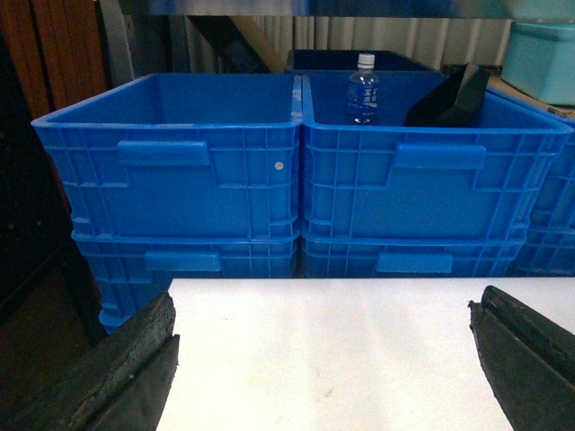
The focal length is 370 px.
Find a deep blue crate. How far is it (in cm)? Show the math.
Location: (168, 154)
Endpoints: (50, 154), (297, 157)
Apparent size = sqrt((297 - 50)^2 + (157 - 154)^2) = 247 px
Physical size ≈ 29.3 cm
Depth = focal length * physical size / apparent size = 370 * 29.3 / 247 = 43.9 cm
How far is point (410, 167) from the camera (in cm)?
42.2
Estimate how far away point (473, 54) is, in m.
1.555
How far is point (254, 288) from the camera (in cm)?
48.7
